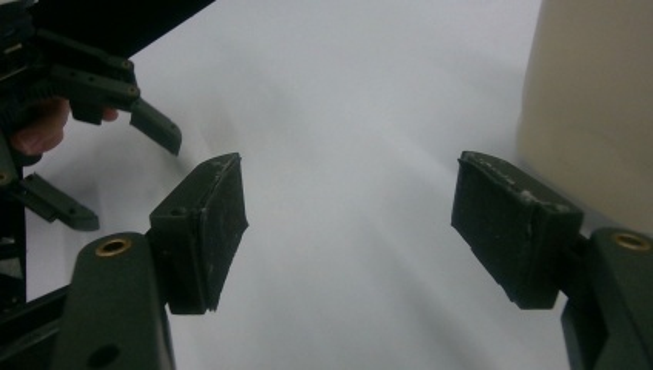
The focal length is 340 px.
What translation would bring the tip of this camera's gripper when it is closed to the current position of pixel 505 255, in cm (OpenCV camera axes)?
(3.5, 1.1, -3.1)

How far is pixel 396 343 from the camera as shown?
15.9cm

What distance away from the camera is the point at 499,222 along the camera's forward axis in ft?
0.273

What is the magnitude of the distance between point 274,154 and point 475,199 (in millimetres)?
181

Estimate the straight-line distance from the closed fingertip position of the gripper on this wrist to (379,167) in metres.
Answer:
0.109

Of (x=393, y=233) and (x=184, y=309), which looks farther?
(x=393, y=233)

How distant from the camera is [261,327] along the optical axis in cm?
18.4

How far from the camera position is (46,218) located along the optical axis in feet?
0.593

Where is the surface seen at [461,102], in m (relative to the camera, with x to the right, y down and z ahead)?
(0.091, -0.055, 0.224)

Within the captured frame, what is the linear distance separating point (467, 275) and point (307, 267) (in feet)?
0.283

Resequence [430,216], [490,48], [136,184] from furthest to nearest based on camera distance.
[136,184], [490,48], [430,216]

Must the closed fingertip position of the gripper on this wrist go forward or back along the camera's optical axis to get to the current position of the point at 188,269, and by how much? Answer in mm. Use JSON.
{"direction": "back", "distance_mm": 40}

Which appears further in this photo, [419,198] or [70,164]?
[70,164]

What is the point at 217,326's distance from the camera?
0.193 metres

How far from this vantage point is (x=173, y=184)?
27.2 centimetres

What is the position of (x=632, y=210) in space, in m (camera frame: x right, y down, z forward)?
(0.127, 0.011, 0.138)

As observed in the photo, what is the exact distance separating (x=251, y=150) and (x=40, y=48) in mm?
144

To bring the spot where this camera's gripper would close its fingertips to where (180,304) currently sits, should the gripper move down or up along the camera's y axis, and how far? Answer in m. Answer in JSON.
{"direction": "down", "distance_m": 0.021}

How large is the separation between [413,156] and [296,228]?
8.7cm

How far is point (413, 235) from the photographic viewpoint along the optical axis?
185mm

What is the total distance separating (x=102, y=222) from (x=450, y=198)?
27.1cm

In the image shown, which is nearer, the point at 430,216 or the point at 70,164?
the point at 430,216

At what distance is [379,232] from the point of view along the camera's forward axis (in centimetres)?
19.3

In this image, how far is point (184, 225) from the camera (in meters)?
0.069

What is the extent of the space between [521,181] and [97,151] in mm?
377

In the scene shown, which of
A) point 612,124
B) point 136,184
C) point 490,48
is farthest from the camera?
point 136,184

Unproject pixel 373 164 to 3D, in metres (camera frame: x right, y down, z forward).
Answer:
(0.031, -0.013, 0.220)
